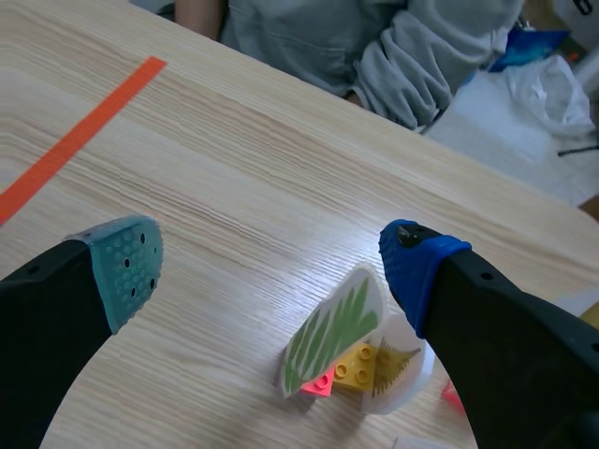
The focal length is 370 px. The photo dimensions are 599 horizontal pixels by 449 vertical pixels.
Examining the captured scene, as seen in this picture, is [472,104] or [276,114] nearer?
[276,114]

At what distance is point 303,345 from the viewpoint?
0.219m

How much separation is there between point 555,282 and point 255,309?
0.307 meters

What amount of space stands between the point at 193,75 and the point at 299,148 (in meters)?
0.144

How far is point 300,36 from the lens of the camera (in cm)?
54.9

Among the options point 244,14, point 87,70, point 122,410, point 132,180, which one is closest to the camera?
point 122,410

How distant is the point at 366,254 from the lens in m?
0.340

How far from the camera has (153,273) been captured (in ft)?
0.393

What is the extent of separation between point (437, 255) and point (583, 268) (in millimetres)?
395

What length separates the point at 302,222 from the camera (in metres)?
0.341

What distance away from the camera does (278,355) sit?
281 millimetres

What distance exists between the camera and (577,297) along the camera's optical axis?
0.368 metres

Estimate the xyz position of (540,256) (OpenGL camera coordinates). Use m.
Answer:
(0.249, -0.036, -0.384)

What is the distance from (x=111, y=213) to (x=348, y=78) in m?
0.429

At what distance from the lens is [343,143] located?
39.9 centimetres

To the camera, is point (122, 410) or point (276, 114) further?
point (276, 114)

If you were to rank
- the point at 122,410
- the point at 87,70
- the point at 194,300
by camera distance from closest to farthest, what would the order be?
the point at 122,410 < the point at 194,300 < the point at 87,70

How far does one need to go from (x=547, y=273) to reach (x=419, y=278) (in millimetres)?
349

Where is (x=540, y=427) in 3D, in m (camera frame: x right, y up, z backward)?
(0.044, -0.038, -0.067)

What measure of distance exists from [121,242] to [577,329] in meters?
0.108

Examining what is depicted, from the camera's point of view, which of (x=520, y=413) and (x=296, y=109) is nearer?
(x=520, y=413)

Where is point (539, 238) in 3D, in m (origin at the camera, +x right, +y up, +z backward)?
(0.256, -0.017, -0.395)

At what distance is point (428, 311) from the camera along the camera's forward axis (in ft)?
0.349
